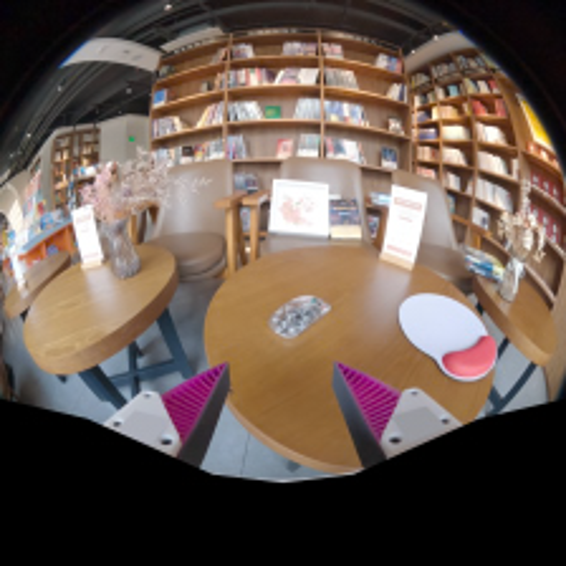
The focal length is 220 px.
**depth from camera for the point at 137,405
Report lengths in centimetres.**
7.8 centimetres

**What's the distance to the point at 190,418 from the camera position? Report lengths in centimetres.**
8.3 centimetres

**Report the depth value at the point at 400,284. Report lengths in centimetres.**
48.6 centimetres

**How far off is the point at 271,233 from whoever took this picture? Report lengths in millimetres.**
1063 millimetres

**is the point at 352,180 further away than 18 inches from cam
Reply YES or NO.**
YES

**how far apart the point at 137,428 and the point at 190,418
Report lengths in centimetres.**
2.8 centimetres

